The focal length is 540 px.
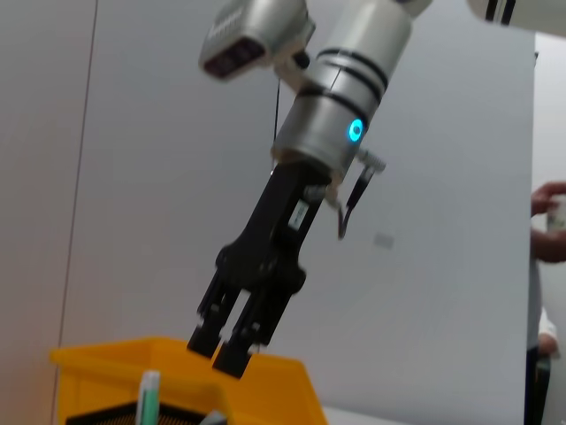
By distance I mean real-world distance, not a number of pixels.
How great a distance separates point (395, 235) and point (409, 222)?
29 millimetres

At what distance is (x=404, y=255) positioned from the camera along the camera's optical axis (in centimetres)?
82.7

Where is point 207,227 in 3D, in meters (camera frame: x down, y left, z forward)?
(0.019, 0.100, 0.771)

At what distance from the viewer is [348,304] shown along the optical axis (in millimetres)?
849

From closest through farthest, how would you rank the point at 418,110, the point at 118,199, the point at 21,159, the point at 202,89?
the point at 21,159 → the point at 118,199 → the point at 202,89 → the point at 418,110

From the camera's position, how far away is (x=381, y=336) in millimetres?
822

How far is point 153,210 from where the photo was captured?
67.1 centimetres

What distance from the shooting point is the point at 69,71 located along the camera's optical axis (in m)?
0.560

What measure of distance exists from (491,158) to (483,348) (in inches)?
10.86

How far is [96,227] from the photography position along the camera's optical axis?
591 mm

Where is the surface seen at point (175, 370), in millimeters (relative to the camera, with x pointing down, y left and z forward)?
(162, 105, 564)

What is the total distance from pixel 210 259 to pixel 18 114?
34.6 centimetres

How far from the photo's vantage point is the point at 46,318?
53.4 centimetres

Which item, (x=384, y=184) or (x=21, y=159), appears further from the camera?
(x=384, y=184)

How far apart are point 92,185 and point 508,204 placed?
569mm

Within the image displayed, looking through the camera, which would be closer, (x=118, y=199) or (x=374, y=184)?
(x=118, y=199)

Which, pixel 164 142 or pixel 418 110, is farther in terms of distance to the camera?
pixel 418 110

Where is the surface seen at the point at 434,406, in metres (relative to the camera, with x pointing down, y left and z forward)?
(0.276, -0.226, 0.779)

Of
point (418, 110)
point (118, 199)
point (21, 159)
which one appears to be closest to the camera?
point (21, 159)

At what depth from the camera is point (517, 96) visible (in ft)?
2.635

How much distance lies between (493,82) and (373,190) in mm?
238

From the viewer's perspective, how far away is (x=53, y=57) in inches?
21.36

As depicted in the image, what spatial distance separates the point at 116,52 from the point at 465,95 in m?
0.517
